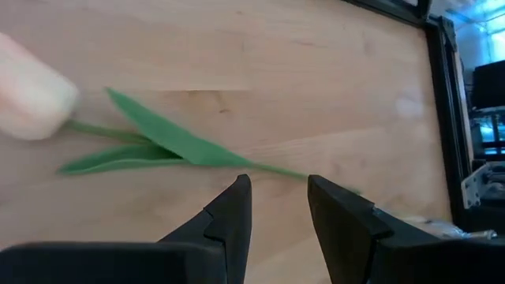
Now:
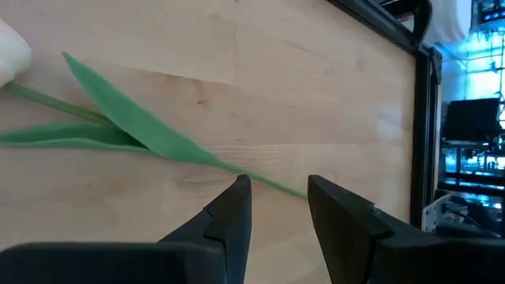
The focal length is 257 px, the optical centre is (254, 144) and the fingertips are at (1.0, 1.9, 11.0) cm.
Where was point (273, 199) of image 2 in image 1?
[301, 194]
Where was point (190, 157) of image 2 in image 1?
[221, 161]
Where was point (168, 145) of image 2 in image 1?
[201, 153]
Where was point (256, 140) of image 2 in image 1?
[280, 138]
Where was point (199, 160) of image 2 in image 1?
[229, 163]
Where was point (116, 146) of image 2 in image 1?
[156, 161]
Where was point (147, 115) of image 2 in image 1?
[179, 129]
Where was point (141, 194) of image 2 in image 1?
[185, 201]
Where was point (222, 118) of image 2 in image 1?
[244, 122]
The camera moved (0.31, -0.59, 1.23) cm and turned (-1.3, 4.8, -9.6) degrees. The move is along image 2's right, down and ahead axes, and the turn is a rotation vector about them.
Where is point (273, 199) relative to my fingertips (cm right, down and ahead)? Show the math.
Same point in image 1: (301, 194)
Lens distortion: small
Without the rotation = (301, 194) rotated by (1.3, -4.8, 9.6) degrees = (271, 193)
Shift in y = 193 − 199 = -6 px, too small to triangulate
Depth ≈ 24.3 cm
Right of the camera = (x − centre x) × depth ÷ focal length = (273 − 254) × 24.3 ÷ 257 = 1.8 cm
Down from the camera = (y − centre y) × depth ÷ focal length = (199 − 144) × 24.3 ÷ 257 = 5.2 cm
From the fingertips = (right, down, depth) − fingertips = (1.8, 5.2, 24.3) − (1.0, 1.9, 11.0) = (0.8, 3.3, 13.3) cm
Would the fingertips close on that exact spot? no
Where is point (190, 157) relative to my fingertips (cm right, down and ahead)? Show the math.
Same point in image 1: (221, 161)
Lens distortion: small
Without the rotation = (221, 161) rotated by (1.3, -4.8, 9.6) degrees = (197, 148)
Shift in y = 148 − 157 = -9 px, too small to triangulate
Depth ≈ 18.1 cm
Right of the camera = (x − centre x) × depth ÷ focal length = (190 − 254) × 18.1 ÷ 257 = -4.5 cm
Down from the camera = (y − centre y) × depth ÷ focal length = (157 − 144) × 18.1 ÷ 257 = 0.9 cm
From the fingertips = (right, down, depth) − fingertips = (-4.5, 0.9, 18.1) − (1.0, 1.9, 11.0) = (-5.5, -1.0, 7.1) cm
Would the fingertips close on that exact spot? no
